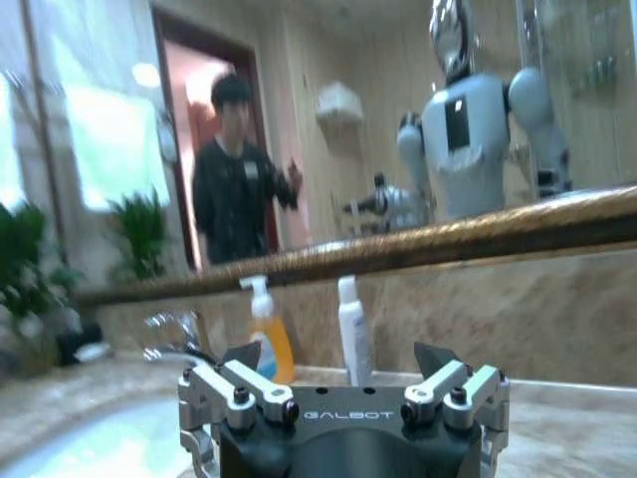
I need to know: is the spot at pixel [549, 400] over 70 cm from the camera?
No.
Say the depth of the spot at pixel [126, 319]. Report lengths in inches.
40.3
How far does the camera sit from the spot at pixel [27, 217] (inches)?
44.2
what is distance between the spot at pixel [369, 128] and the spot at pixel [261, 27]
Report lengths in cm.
120.3
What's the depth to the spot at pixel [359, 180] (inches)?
121.6
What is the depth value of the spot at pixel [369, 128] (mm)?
3135
